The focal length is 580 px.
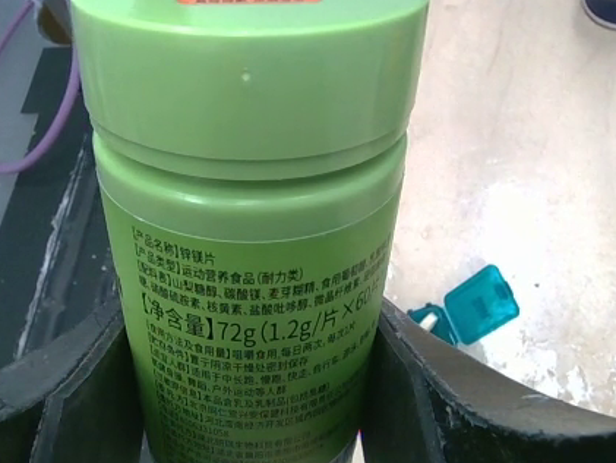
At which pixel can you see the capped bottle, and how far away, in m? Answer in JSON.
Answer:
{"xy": [248, 160], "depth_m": 0.068}

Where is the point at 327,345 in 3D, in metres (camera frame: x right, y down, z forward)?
(0.003, 0.018, 0.093)

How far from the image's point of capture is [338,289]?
0.086 meters

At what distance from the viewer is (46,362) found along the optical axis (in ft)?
0.291

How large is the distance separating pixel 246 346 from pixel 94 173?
35.0cm

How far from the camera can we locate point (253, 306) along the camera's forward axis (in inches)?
3.23

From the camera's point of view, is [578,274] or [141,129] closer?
[141,129]

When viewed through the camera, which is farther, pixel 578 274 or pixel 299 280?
pixel 578 274

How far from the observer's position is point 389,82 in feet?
0.236

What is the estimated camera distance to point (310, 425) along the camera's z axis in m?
0.104

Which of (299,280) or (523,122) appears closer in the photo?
(299,280)

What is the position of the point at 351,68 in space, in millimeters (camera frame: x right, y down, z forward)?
(5, -19, 66)

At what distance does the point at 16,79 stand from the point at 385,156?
0.462 meters

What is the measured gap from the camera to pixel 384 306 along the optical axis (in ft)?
0.417

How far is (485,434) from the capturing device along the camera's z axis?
0.214ft

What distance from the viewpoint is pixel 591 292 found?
32.1cm

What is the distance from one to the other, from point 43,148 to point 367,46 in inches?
14.13
